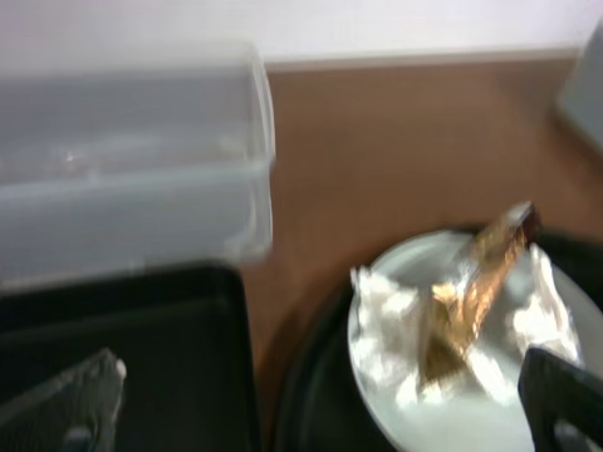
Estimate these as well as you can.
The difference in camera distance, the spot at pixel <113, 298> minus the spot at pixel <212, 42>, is -25.4 cm.
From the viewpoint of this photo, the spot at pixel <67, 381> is 7.9 cm away.
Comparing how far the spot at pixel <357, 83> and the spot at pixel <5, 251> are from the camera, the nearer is the spot at pixel <5, 251>.
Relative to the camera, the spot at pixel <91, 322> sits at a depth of 30.8 cm.
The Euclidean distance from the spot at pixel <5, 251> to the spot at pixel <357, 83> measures 43.5 cm.
